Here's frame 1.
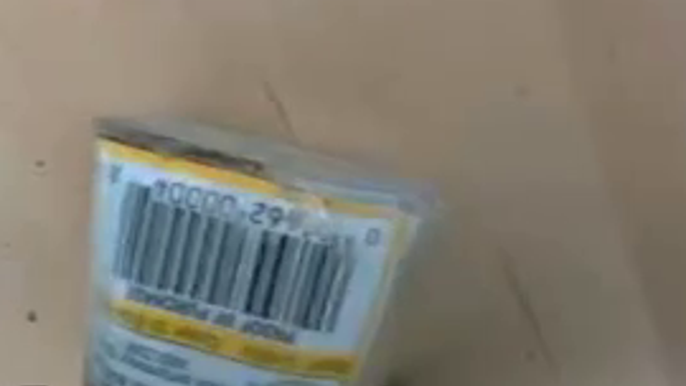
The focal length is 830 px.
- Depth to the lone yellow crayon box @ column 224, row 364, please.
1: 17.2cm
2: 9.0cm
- 2
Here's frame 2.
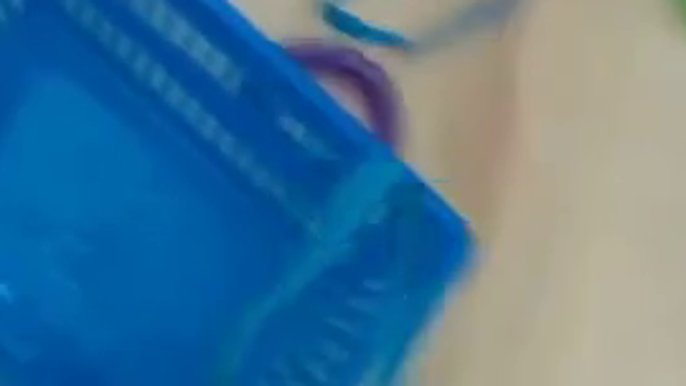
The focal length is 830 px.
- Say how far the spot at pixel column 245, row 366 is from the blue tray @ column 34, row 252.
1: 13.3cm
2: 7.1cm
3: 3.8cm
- 2
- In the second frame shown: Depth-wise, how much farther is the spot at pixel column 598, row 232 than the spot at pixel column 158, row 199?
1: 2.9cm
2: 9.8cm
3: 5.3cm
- 3
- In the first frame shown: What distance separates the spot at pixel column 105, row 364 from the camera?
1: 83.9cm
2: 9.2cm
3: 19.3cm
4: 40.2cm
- 2
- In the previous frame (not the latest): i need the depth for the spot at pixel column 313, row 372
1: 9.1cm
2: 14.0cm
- 1
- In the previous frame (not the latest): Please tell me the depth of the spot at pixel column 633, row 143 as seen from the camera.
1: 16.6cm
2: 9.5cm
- 2
